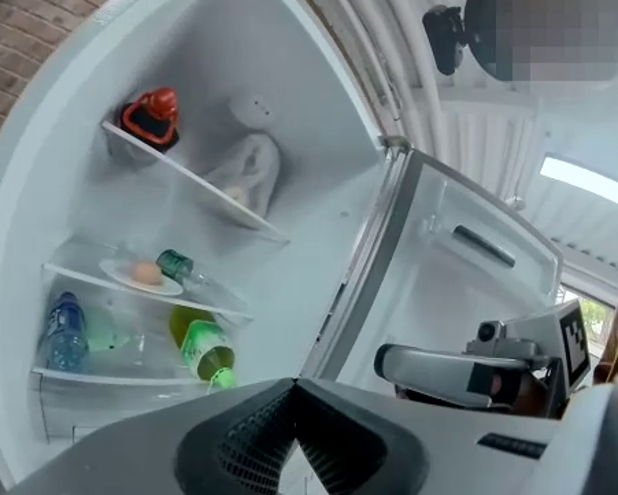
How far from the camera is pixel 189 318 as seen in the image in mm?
440

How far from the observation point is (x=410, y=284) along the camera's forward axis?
0.337m

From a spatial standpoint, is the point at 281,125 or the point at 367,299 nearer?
the point at 367,299

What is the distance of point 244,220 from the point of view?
54.5cm

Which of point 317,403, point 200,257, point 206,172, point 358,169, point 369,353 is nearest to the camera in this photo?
point 317,403

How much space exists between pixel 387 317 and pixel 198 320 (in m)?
0.415

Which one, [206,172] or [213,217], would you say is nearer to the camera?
[206,172]

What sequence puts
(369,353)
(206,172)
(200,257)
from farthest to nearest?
(200,257), (206,172), (369,353)

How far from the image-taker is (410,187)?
1.241 feet

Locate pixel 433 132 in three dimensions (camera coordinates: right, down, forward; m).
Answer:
(0.948, -0.901, 1.399)

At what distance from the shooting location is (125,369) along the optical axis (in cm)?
39.6

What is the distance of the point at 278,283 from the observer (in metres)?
0.457

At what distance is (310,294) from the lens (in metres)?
0.405

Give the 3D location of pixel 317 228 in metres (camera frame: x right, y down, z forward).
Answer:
(0.018, -0.043, 0.458)

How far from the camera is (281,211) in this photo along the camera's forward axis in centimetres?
54.6

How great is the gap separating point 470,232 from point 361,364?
0.283 m

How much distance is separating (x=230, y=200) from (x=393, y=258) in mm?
301

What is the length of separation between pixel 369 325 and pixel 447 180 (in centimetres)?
32.0

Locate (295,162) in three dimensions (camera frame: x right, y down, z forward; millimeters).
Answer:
(-36, -233, 554)

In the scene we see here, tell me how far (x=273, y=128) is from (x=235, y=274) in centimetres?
38.6

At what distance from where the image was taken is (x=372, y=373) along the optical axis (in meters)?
0.308

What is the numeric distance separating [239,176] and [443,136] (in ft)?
5.329

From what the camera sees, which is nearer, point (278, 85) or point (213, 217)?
point (278, 85)
